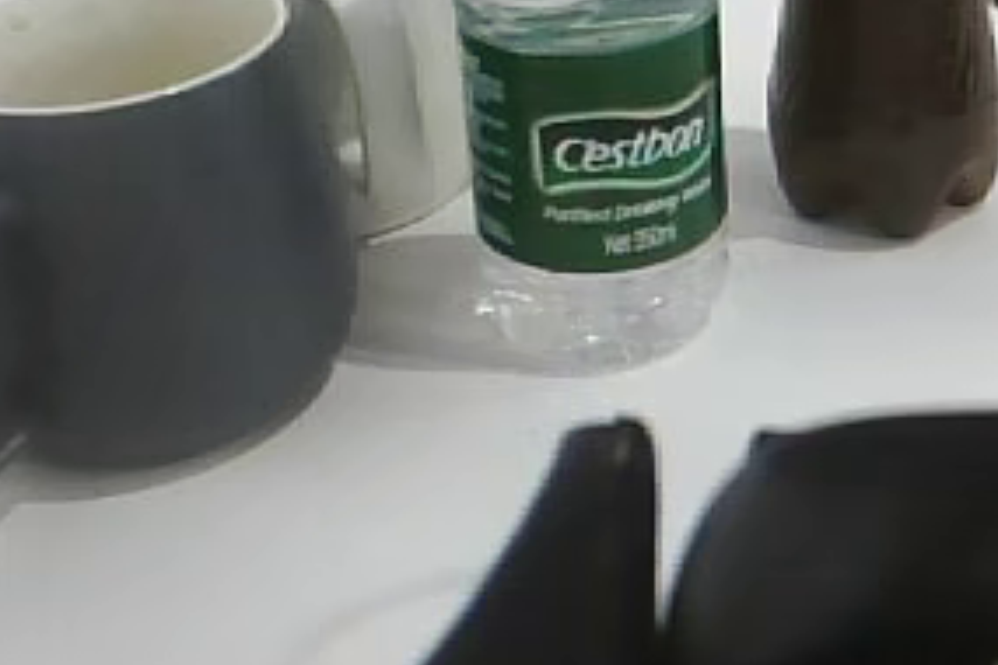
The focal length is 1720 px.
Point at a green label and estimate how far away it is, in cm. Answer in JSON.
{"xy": [597, 145], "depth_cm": 36.3}
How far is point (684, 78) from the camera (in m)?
0.367
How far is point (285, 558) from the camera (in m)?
0.334
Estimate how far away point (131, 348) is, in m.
0.343
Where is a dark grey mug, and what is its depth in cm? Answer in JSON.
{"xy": [120, 260], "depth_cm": 33.6}
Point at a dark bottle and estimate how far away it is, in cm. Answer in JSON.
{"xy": [884, 68], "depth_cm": 41.4}
